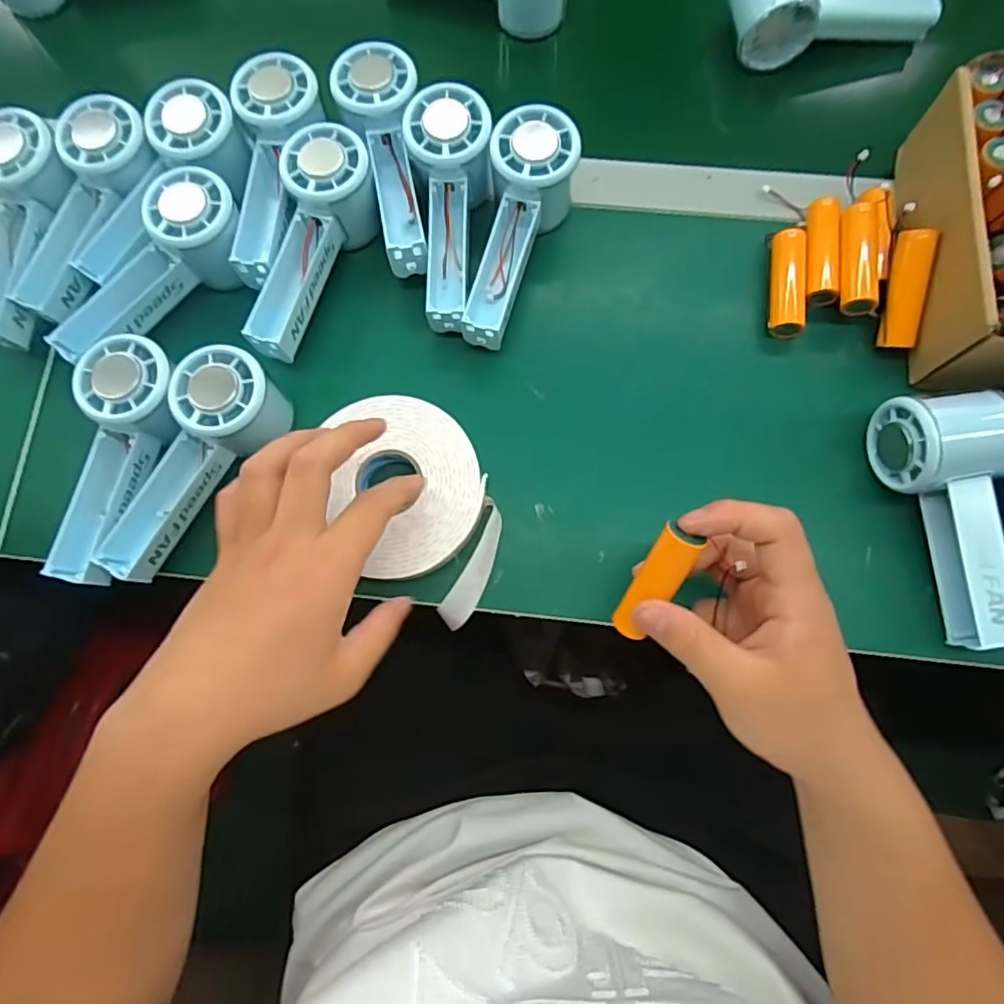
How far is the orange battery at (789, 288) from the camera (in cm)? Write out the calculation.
Edges: (790, 228), (785, 337)
Physical span ≈ 7.5 cm
Span in the image = sqrt((790 - 785)^2 + (337 - 228)^2) = 109 px
Focal length ≈ 590 px
Depth = focal length * physical span / span in the image = 590 * 7.5 / 109 = 40.6 cm
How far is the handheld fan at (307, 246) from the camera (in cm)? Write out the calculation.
Edges: (343, 125), (291, 364)
Physical span ≈ 16.6 cm
Span in the image = sqrt((343 - 291)^2 + (364 - 125)^2) = 245 px
Depth = focal length * physical span / span in the image = 590 * 16.6 / 245 = 40.0 cm
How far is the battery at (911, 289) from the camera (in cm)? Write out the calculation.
Edges: (919, 229), (895, 349)
Physical span ≈ 7.9 cm
Span in the image = sqrt((919 - 895)^2 + (349 - 229)^2) = 122 px
Depth = focal length * physical span / span in the image = 590 * 7.9 / 122 = 38.2 cm
